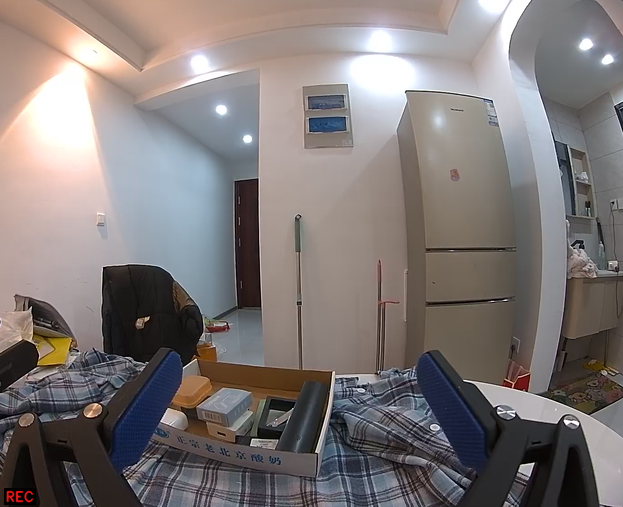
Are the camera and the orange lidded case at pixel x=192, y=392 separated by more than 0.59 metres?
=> no
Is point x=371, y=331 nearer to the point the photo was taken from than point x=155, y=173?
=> yes
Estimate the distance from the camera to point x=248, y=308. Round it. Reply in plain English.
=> The scene depth at point x=248, y=308 is 4.6 metres.
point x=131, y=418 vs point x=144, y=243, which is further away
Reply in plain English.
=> Comparing point x=131, y=418 with point x=144, y=243, the object at greater depth is point x=144, y=243.
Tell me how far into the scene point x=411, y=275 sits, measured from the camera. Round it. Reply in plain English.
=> The camera is separated from point x=411, y=275 by 1.5 metres.
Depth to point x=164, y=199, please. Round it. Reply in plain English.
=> The camera is separated from point x=164, y=199 by 2.7 metres.
